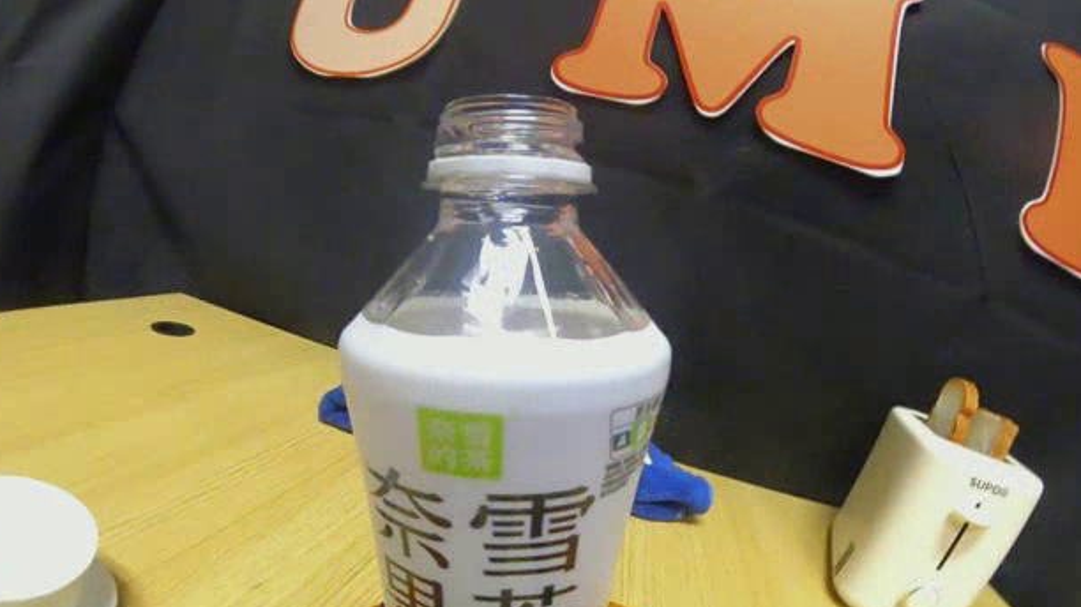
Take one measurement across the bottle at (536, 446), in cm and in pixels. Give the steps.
Physical size: about 4.7 cm
Endpoints: (363, 471), (650, 430)
Apparent size = sqrt((650 - 363)^2 + (471 - 430)^2) = 290 px
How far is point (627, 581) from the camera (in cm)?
35.2
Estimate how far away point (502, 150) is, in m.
0.09
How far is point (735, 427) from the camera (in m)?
0.53
